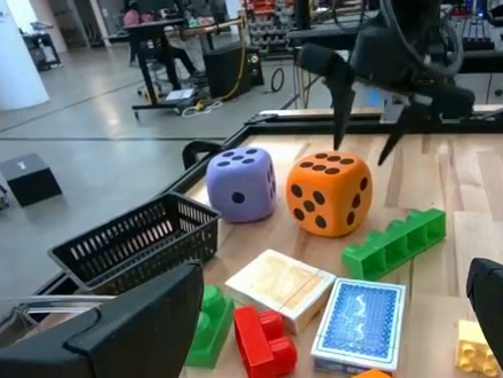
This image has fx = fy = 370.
In the real world, how wide is the orange block located at (328, 181)?
(A) 161 mm (B) 103 mm
Answer: B
Depth comparison between the green block located at (372, 258) and the red block located at (268, 349): which is farther?
(A) the red block (B) the green block
Answer: B
distance the red block located at (268, 349) and the orange block located at (328, 181)
(A) 91 mm (B) 196 mm
Answer: B
